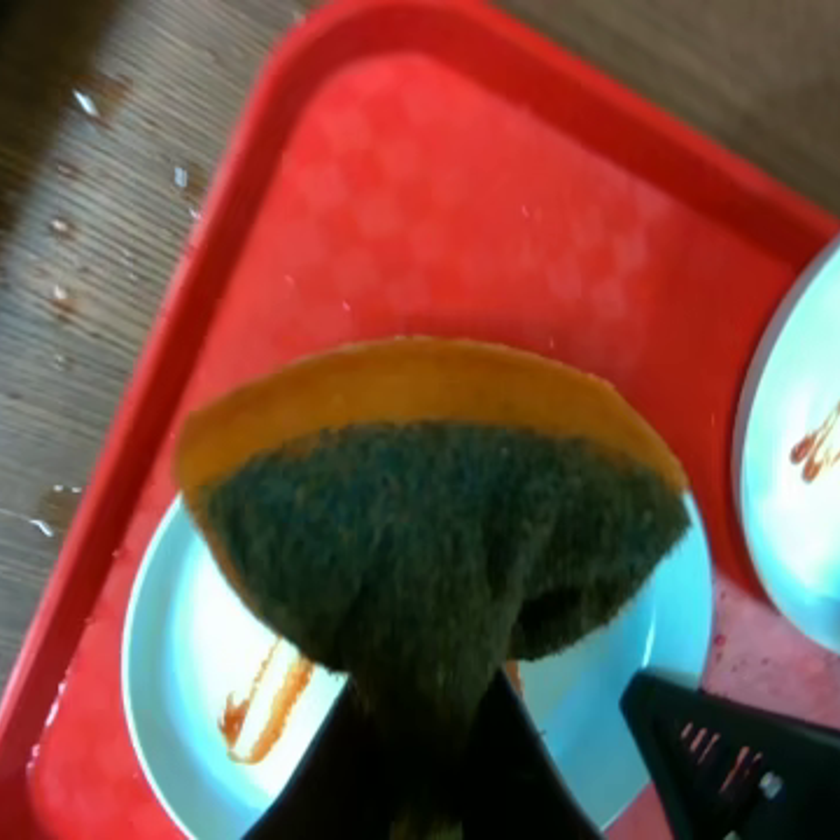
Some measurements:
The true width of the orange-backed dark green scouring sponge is 1.8 inches.
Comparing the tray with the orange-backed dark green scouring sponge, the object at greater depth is the tray.
